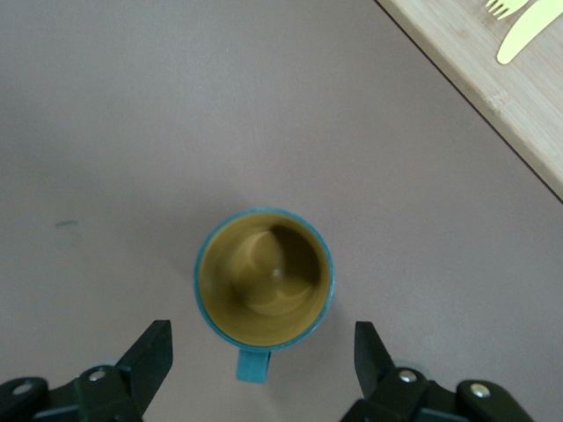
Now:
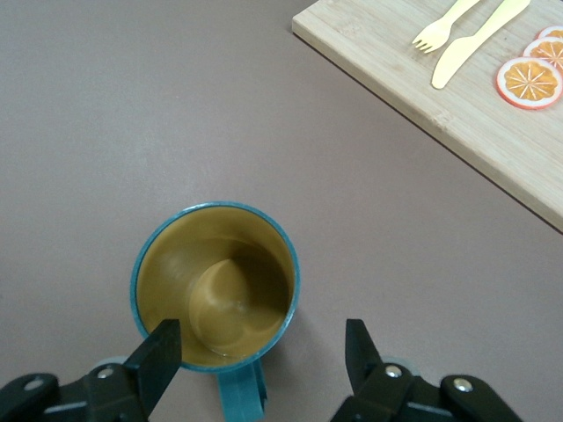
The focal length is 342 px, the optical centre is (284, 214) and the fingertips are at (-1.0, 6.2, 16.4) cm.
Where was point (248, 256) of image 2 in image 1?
[286, 231]
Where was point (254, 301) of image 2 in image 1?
[289, 270]
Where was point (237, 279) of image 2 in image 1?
[275, 248]
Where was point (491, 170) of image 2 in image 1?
[536, 162]
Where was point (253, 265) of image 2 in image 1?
[291, 238]
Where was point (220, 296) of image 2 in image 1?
[259, 262]
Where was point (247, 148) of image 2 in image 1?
[294, 114]
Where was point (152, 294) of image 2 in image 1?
[208, 265]
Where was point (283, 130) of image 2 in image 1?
[331, 97]
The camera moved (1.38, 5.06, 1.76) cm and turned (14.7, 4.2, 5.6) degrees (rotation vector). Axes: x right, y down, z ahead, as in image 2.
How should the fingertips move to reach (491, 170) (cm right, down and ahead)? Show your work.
Same point in image 1: (536, 162)
Lens distortion: small
With the camera's turn undone = (536, 162) rotated by (-14.7, -4.2, -5.6) degrees = (494, 229)
Disparity in y = 229 - 170 = 59 px
Pixels from centre = 229 - 214 = 15 px
Depth = (focal length · move down - pixels from centre · move ahead) / disparity = (342 · 5.06 - 15 · 1.76) / 59 = (1730.52 - 26.4) / 59 = 1704.12 / 59 = 28.9 cm
Right of the camera ≈ 17.7 cm
Down from the camera ≈ -3.7 cm
Offset = (right, down, depth) - fingertips = (17.7, -3.7, 28.9) - (-1.0, 6.2, 16.4) = (18.7, -9.9, 12.5) cm
Is that point where the fingertips would close? no
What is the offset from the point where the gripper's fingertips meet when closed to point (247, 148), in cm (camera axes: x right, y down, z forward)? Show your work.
Same point in image 1: (294, 114)
Lens distortion: small
With the camera's turn undone = (294, 114) rotated by (-14.7, -4.2, -5.6) degrees = (264, 205)
Disparity in y = 205 - 148 = 57 px
Pixels from centre = 205 - 214 = -9 px
Depth = (focal length · move down - pixels from centre · move ahead) / disparity = (342 · 5.06 - (-9) · 1.76) / 57 = (1730.52 - (-15.84)) / 57 = 1746.36 / 57 = 30.6 cm
Right of the camera = (x - centre x) · depth / focal length = (247 - 284) · 30.6 / 342 = -3.3 cm
Down from the camera = (y - centre y) · depth / focal length = (148 - 214) · 30.6 / 342 = -5.9 cm
Offset = (right, down, depth) - fingertips = (-3.3, -5.9, 30.6) - (-1.0, 6.2, 16.4) = (-2.3, -12.1, 14.2) cm
Is that point where the fingertips would close? no
